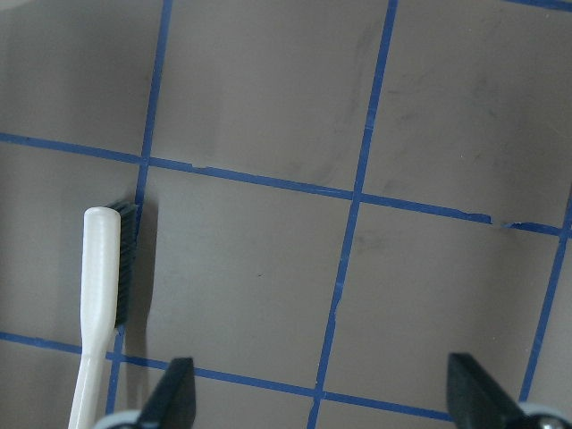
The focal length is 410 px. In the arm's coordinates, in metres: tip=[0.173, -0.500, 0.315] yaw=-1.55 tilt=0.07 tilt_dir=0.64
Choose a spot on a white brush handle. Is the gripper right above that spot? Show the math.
White brush handle: at (102, 221)
Going straight down, the gripper lands at: (310, 254)
Gap right in the image ~ -0.212 m
Gap up in the image ~ 0.045 m
Image right, in the arm's axes = (cos(yaw), sin(yaw)) = (cos(-1.55), sin(-1.55)) = (0.021, -1.000)
Image up, in the arm's axes = (-sin(yaw), cos(yaw)) = (1.000, 0.021)
Move = gap right * image right + gap up * image up = -0.212 * (0.021, -1.000) + 0.045 * (1.000, 0.021) = (0.041, 0.213) m
Target = tip + move = (0.173, -0.500) + (0.041, 0.213) = (0.214, -0.287) m
Length of the move = sqrt(0.041**2 + 0.213**2) = 0.217 m
Lined up (within 0.02 m)? 0.217 >= 0.02, so no
